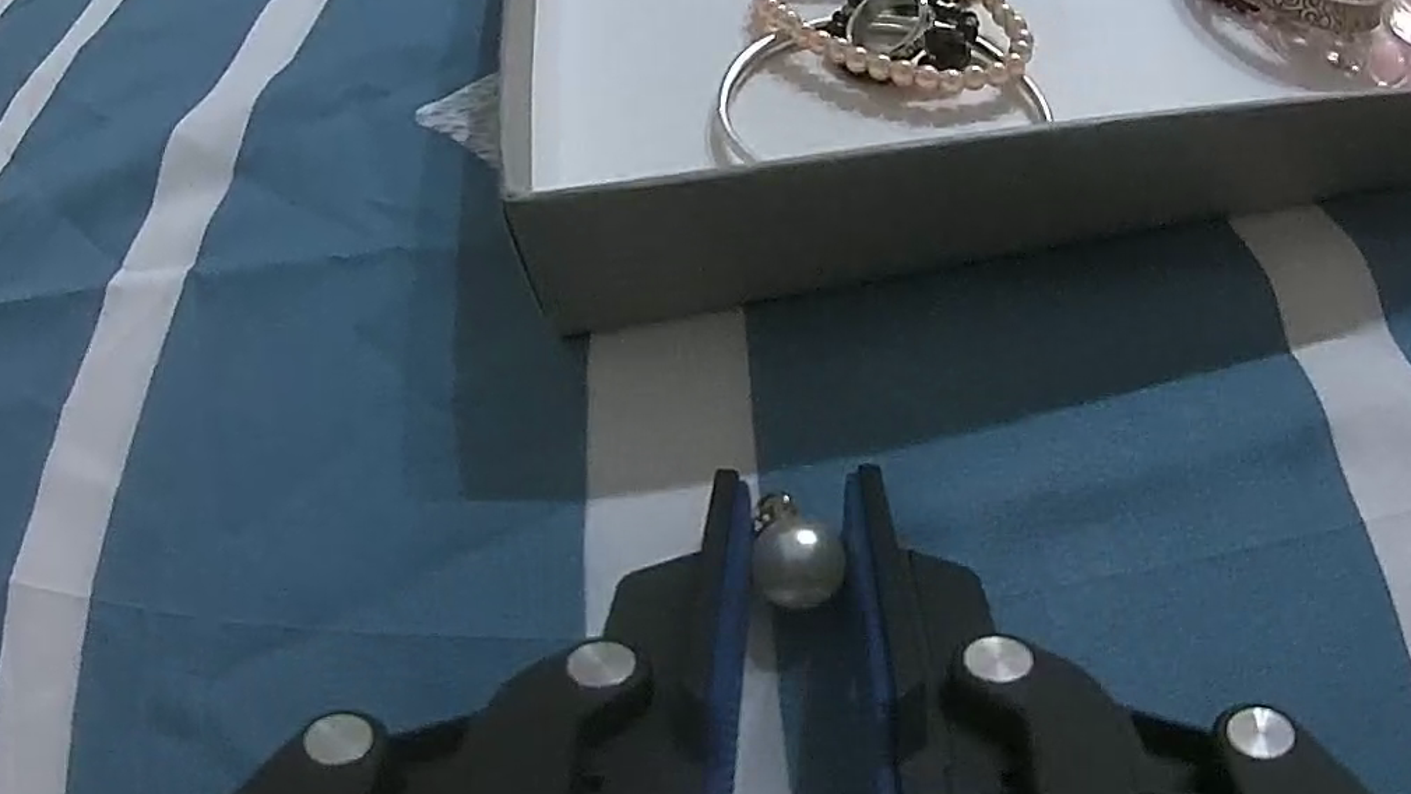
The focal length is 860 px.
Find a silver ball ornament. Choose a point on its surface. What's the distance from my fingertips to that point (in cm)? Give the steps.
Where the fingertips would meet: at (799, 517), depth ≈ 13.1 cm
Silver ball ornament: at (798, 557), depth ≈ 11.4 cm
Ahead = object depth - fingertip depth = 11.4 - 13.1 = -1.7 cm
Right of the fingertips ≈ 0.0 cm
Down from the fingertips ≈ 0.1 cm
Total distance = √(ahead² + right² + down²) = √((-1.7)² + 0.0² + 0.1²) = 1.7 cm
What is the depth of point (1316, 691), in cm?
10.5
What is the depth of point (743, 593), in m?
0.099
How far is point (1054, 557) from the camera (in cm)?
12.3
